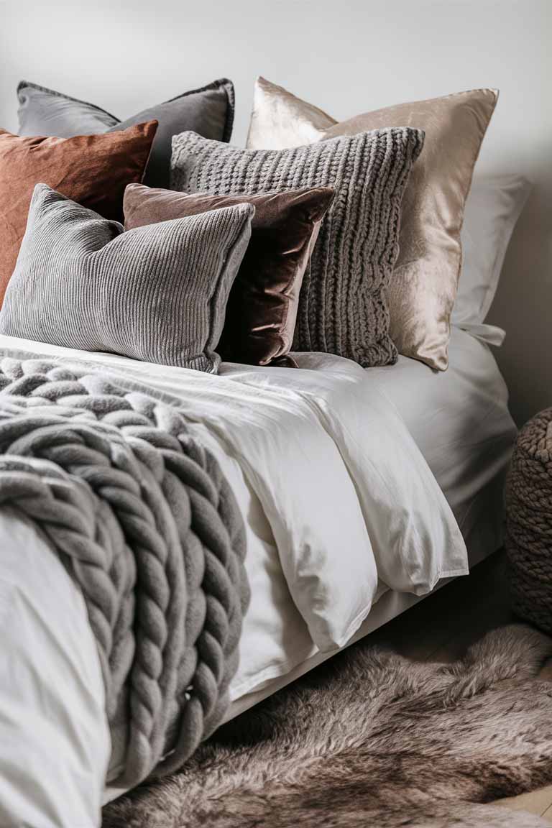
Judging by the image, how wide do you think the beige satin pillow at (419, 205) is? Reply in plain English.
I'd estimate 0.52 m.
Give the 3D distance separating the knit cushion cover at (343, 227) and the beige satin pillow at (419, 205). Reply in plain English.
That's roughly 0.23 m.
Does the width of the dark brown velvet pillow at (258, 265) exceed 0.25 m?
Yep.
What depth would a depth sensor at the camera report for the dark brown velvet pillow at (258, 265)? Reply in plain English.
Roughly 2.64 m.
